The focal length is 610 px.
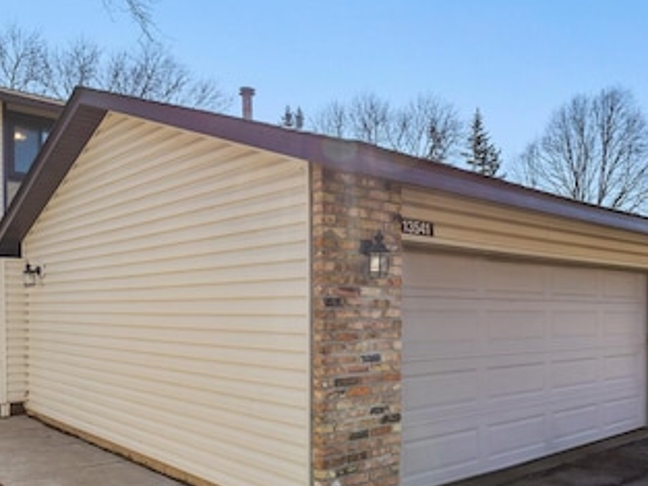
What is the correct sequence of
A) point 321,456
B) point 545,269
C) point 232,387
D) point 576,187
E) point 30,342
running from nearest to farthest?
1. point 321,456
2. point 232,387
3. point 545,269
4. point 30,342
5. point 576,187

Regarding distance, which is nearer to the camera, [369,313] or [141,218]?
[369,313]

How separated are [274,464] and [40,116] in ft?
31.6

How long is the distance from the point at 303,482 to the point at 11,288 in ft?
22.1

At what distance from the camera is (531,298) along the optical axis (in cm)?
634

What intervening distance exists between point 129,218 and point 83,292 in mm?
1584

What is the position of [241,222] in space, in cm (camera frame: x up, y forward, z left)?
(16, 516, 68)

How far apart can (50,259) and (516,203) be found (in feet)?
21.2

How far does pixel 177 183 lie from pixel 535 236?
3.54 m

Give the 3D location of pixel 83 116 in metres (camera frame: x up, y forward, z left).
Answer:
(1.40, 7.16, 2.70)

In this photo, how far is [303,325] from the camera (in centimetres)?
438

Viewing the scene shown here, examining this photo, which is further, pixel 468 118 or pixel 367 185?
pixel 468 118

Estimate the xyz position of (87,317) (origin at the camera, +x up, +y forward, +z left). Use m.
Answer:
(-0.95, 7.70, 2.93)

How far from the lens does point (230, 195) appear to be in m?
5.30

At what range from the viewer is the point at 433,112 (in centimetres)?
3124

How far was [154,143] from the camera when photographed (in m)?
6.40

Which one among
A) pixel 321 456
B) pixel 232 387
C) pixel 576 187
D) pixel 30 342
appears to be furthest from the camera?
pixel 576 187

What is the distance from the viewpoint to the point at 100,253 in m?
7.47

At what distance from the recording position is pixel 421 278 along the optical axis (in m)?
5.30

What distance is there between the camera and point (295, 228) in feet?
14.9

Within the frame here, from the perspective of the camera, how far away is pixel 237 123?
4.59 meters

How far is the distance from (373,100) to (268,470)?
28.1 m

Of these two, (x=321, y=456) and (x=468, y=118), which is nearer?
(x=321, y=456)
